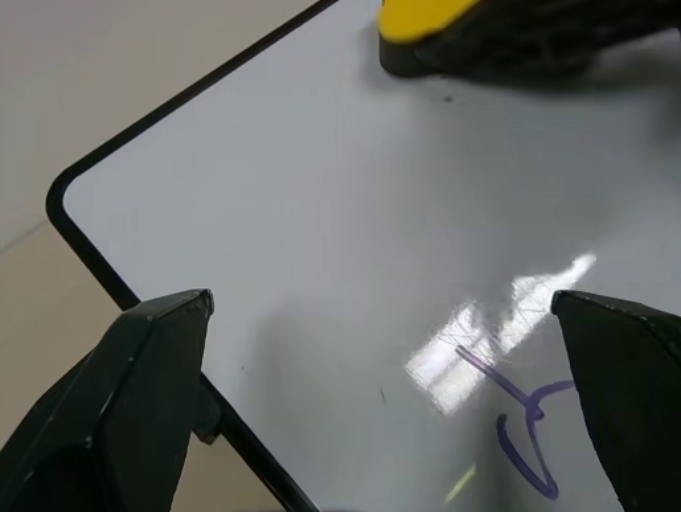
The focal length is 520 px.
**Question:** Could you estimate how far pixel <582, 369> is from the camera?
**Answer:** 94 millimeters

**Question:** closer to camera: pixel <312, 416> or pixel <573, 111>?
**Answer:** pixel <312, 416>

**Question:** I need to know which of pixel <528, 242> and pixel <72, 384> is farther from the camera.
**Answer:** pixel <528, 242>

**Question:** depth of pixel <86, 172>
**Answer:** 161 millimeters

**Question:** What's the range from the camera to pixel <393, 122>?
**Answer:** 165 millimeters

